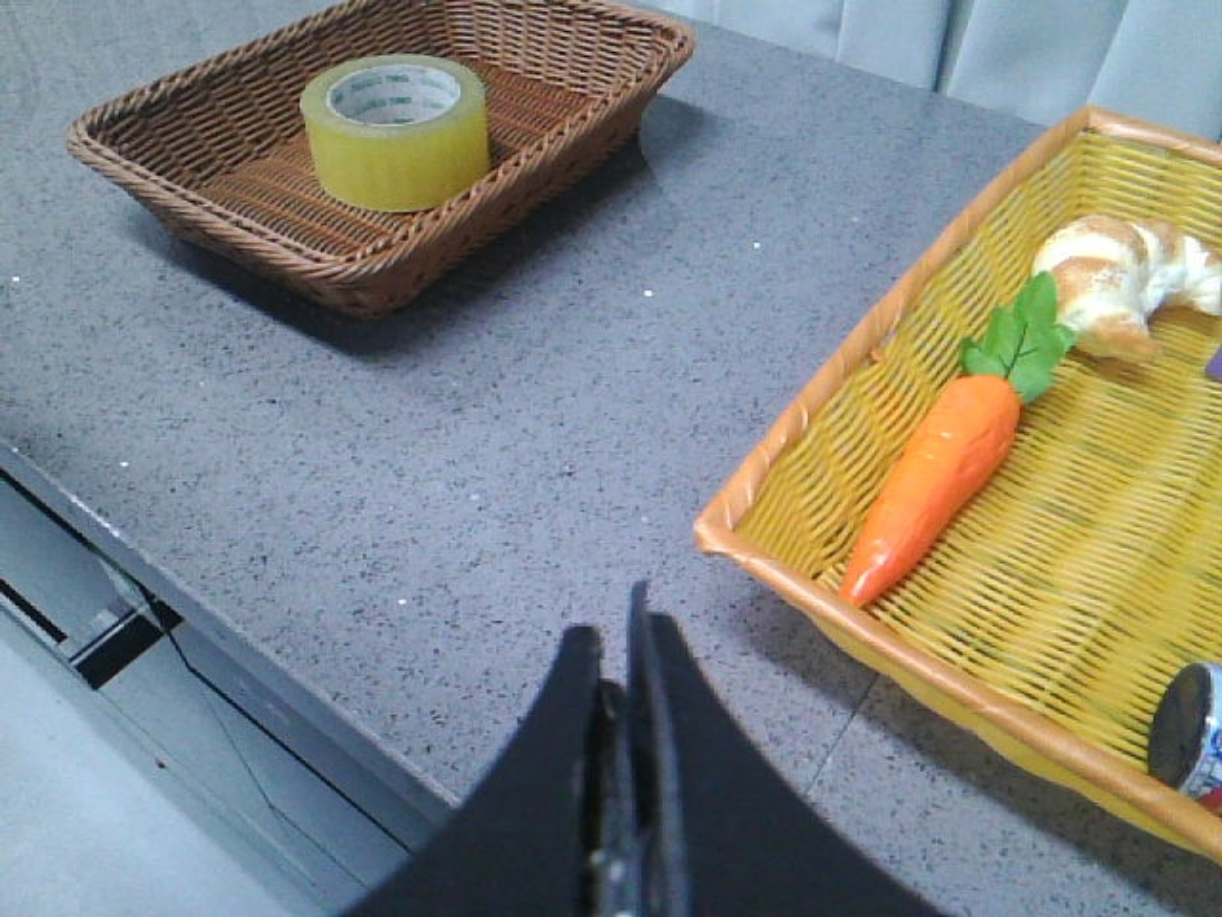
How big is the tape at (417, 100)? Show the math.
Actual span ~ 10.5 cm
Edge pixels: (309, 140), (485, 125)
Apparent span = sqrt((485 - 309)**2 + (140 - 125)**2) = 177 px
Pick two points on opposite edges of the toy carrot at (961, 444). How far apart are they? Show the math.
Actual span ~ 3.7 cm
Edge pixels: (922, 420), (997, 466)
Apparent span = sqrt((997 - 922)**2 + (466 - 420)**2) = 88 px
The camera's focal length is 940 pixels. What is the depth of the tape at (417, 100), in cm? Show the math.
Distance from the camera = focal length * actual span / apparent span = 940 * 10.5 / 177 = 55.8 cm
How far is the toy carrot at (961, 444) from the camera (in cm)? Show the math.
Distance from the camera = focal length * actual span / apparent span = 940 * 3.7 / 88 = 39.5 cm
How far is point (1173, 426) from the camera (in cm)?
46.1
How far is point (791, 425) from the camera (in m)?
0.38
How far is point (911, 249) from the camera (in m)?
0.58
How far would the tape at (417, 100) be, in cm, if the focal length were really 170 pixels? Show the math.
Distance from the camera = focal length * actual span / apparent span = 170 * 10.5 / 177 = 10.1 cm
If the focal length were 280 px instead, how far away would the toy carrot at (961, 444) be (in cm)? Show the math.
Distance from the camera = focal length * actual span / apparent span = 280 * 3.7 / 88 = 11.8 cm
